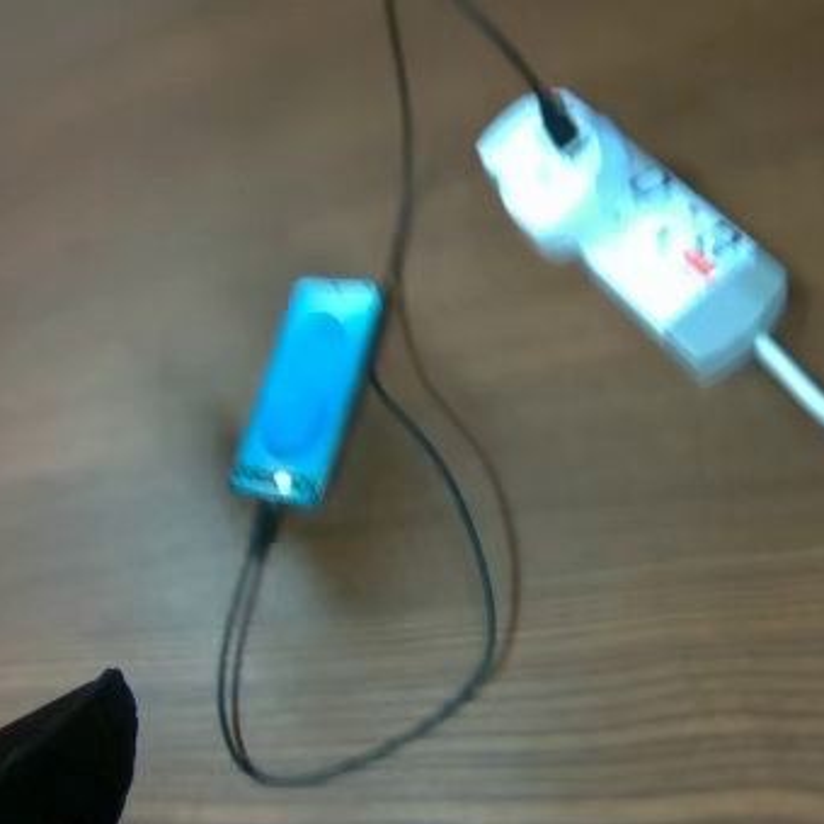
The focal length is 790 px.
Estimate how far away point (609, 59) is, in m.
0.502
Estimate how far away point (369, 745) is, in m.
0.410
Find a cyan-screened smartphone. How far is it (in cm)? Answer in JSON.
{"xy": [313, 379], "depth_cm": 48.9}
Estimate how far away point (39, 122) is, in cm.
70.7
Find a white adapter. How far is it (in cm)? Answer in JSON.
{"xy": [599, 204], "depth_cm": 42.0}
